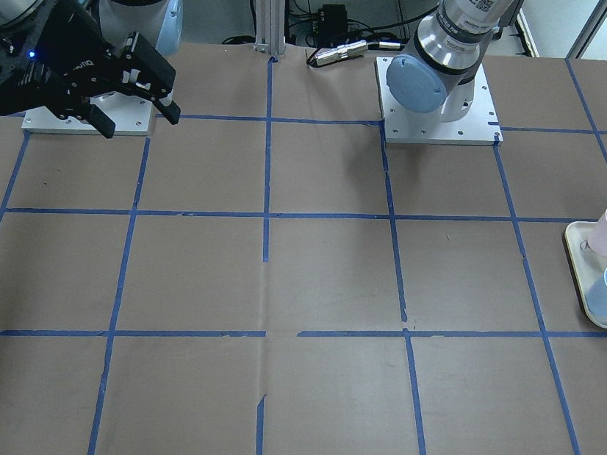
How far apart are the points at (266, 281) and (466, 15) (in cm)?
52.9
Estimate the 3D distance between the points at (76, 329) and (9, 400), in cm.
13.8
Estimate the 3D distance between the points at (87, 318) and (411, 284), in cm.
55.7
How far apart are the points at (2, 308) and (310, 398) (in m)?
0.534
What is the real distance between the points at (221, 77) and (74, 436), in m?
0.791
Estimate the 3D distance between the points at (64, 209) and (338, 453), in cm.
65.2
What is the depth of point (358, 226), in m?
0.964
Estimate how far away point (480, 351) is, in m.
0.859
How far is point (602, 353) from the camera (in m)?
0.864
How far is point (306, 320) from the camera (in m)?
0.864
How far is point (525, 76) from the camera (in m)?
1.203
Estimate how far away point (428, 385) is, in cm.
82.2
